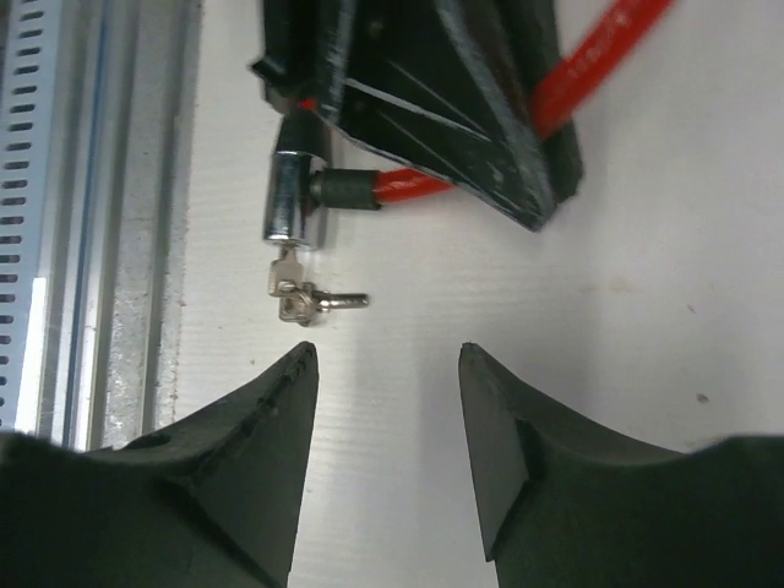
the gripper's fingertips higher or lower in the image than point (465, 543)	Higher
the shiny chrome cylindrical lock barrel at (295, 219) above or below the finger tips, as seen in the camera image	Above
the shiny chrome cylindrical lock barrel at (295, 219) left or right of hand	Left
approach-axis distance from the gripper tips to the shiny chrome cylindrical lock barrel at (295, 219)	78 mm
